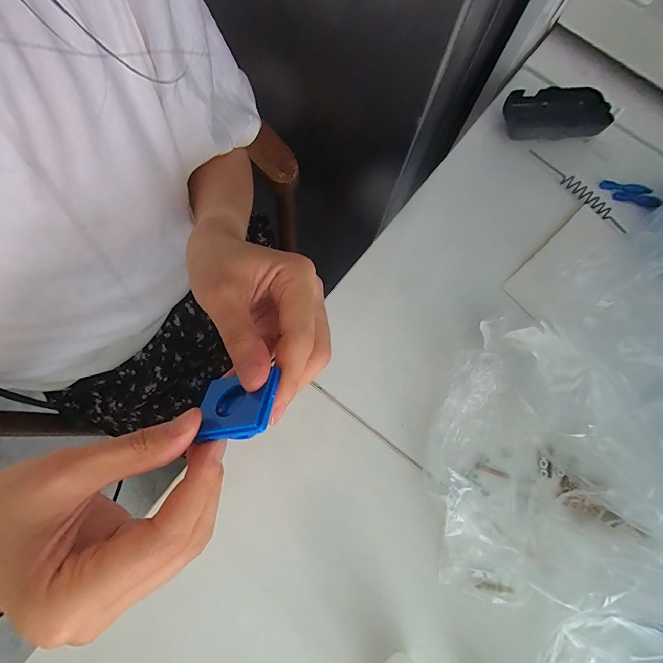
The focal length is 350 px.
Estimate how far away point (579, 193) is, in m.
0.341
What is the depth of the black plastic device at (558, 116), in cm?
35.5
